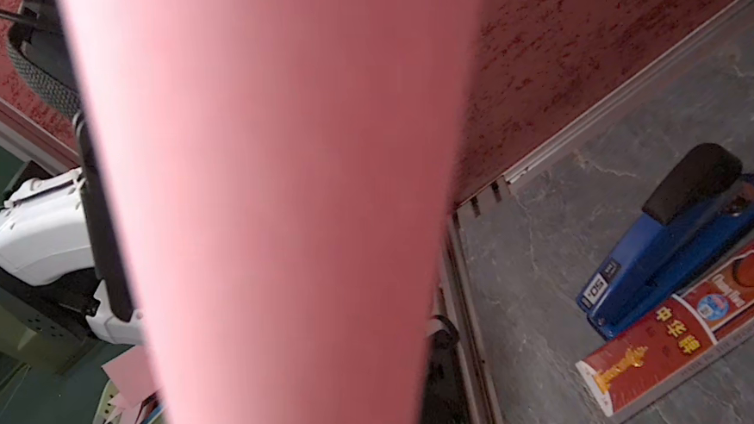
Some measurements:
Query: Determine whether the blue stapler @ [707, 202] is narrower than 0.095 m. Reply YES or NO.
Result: YES
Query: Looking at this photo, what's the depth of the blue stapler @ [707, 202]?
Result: 41.5 cm
